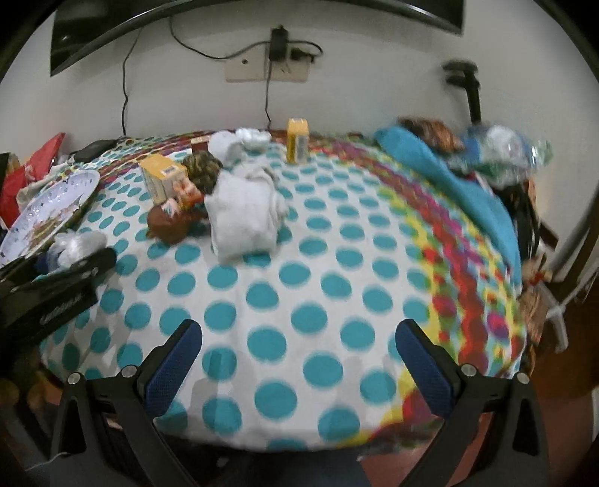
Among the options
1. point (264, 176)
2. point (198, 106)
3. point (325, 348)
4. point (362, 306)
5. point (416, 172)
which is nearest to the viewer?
point (325, 348)

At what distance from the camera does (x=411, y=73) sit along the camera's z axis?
0.34 metres

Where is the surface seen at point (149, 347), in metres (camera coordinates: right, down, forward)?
(-0.103, 0.064, 0.125)

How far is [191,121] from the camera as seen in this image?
1.420 feet

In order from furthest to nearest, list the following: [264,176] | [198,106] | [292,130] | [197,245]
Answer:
1. [198,106]
2. [292,130]
3. [264,176]
4. [197,245]

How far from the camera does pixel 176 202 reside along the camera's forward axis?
0.602 feet

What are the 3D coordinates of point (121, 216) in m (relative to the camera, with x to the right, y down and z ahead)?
(-0.219, -0.047, 0.220)

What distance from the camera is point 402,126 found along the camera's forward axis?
43.0 cm

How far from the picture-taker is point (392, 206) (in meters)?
0.26

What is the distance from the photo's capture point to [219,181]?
167 mm

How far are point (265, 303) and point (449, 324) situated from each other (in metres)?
0.15

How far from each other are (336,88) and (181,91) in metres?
0.35

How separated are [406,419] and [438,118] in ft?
1.93

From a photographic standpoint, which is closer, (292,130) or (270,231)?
(270,231)

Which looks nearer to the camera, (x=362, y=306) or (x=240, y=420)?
(x=240, y=420)

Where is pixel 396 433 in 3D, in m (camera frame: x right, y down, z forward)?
(0.059, 0.108, 0.098)

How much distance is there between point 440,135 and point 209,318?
1.641 feet

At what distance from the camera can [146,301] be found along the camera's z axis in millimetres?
149

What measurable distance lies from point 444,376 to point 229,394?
0.11 meters

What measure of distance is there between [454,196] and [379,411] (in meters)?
0.31

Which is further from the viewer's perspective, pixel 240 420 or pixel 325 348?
pixel 325 348

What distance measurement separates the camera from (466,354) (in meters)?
0.13

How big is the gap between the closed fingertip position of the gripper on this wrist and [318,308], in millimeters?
33

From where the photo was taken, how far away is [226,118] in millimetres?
437

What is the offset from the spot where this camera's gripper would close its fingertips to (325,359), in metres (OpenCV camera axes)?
(0.016, 0.029, 0.005)

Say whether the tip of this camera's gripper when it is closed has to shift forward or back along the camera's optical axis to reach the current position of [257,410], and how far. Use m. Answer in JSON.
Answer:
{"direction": "back", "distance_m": 0.021}

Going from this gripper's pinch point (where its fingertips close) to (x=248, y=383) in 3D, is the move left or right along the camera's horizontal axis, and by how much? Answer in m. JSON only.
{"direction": "left", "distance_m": 0.031}
